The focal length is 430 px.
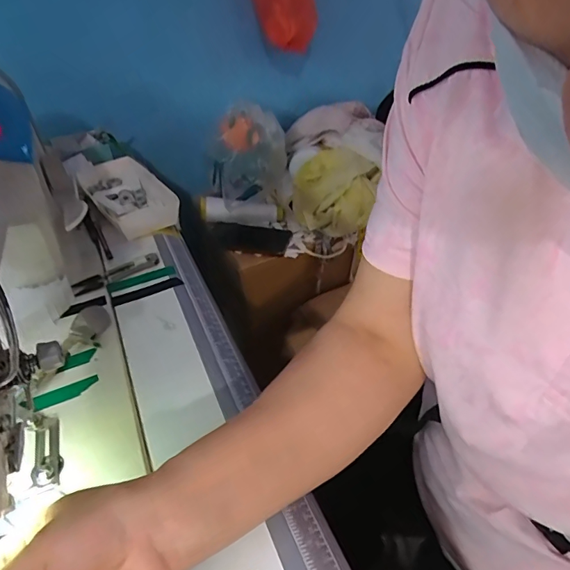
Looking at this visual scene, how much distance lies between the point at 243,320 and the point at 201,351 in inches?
17.28

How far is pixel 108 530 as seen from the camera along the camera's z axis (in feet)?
0.764

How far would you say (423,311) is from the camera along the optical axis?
12.17 inches

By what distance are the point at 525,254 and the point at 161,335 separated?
0.331 m

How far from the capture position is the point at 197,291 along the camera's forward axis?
504 millimetres

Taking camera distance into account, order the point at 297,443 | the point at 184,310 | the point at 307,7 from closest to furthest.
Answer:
the point at 297,443, the point at 184,310, the point at 307,7

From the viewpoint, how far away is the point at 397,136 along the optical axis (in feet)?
0.974

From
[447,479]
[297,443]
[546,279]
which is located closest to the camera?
[546,279]

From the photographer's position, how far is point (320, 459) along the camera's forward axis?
0.986 feet

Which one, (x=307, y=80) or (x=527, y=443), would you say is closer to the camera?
(x=527, y=443)

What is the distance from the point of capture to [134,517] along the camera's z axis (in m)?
0.237

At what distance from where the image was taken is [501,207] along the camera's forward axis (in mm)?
241

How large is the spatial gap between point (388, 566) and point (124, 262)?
0.694 m

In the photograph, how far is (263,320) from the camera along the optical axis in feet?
2.917

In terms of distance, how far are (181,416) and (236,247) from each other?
553mm

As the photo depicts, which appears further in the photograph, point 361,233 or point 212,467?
point 361,233

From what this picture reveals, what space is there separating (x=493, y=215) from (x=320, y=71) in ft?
2.940

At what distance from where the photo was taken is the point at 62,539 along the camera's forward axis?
0.759 feet

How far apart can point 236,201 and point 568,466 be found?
28.63 inches

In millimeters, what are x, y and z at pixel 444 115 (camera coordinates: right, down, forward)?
(92, -98, 251)

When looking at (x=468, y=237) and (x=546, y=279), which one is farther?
(x=468, y=237)

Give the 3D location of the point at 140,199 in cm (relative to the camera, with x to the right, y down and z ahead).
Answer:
(-21.4, -12.6, 64.2)

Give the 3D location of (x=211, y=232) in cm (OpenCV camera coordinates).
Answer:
(-15.0, -10.8, 89.2)
